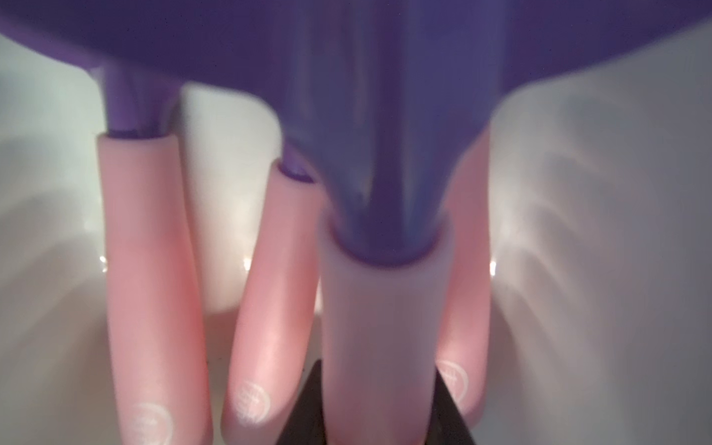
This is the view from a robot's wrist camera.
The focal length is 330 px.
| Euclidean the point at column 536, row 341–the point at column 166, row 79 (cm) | 12 |
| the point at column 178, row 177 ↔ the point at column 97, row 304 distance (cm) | 6 |
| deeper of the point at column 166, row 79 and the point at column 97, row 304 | point at column 97, row 304 |
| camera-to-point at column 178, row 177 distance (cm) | 9 |
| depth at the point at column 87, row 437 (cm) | 10 |
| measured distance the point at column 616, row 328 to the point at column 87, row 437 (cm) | 14 |
